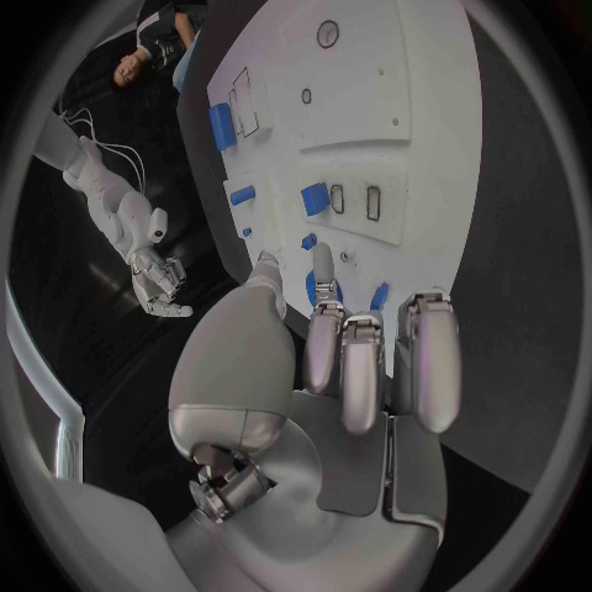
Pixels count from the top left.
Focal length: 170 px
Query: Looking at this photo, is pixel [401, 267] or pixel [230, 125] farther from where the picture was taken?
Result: Pixel [230, 125]
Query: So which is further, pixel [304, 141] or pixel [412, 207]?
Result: Pixel [304, 141]
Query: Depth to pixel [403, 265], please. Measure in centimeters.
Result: 13.3 centimetres
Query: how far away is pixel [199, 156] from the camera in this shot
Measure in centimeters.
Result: 34.3 centimetres
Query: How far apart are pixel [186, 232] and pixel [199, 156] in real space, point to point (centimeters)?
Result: 56.4 centimetres
